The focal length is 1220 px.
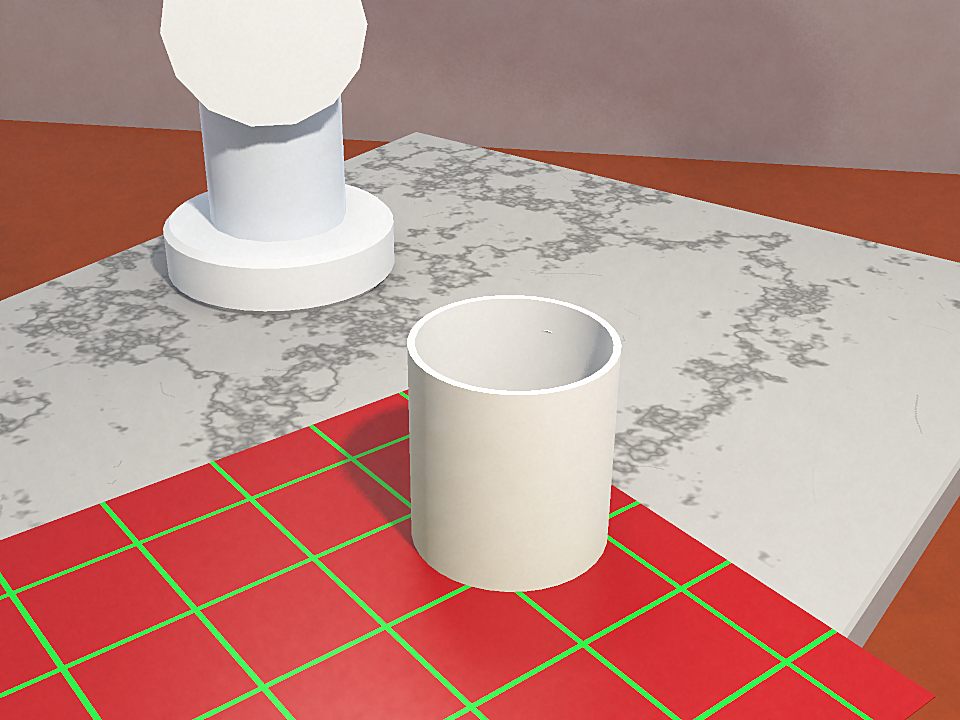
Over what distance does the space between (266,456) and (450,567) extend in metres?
0.127

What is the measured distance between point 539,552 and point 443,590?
4.3 centimetres

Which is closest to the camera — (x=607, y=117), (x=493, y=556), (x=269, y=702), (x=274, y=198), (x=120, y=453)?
(x=269, y=702)

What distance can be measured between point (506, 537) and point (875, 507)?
0.180 m

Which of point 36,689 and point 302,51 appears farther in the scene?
point 302,51

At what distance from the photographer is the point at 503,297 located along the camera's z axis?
20.48 inches

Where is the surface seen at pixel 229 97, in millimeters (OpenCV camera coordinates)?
(-135, -141, 655)

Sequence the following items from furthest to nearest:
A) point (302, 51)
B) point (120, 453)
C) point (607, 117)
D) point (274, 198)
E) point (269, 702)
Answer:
point (607, 117)
point (274, 198)
point (302, 51)
point (120, 453)
point (269, 702)

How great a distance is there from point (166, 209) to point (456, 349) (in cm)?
292.2

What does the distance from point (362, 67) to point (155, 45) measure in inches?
25.85

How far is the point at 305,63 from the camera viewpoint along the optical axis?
65.3cm

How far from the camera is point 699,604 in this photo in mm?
486

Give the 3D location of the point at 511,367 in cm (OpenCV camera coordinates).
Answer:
(1.4, 0.3, 53.6)

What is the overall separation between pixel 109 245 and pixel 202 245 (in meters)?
2.498

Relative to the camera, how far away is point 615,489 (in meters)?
0.556

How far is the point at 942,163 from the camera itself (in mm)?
3584

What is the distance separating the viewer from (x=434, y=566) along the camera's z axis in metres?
0.503

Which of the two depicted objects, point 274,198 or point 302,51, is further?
point 274,198

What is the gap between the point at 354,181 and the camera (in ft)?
2.973

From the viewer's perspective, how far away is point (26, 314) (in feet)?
2.323

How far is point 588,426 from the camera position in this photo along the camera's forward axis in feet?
1.531

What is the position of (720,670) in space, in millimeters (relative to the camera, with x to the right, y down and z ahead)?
(90, 116, 453)
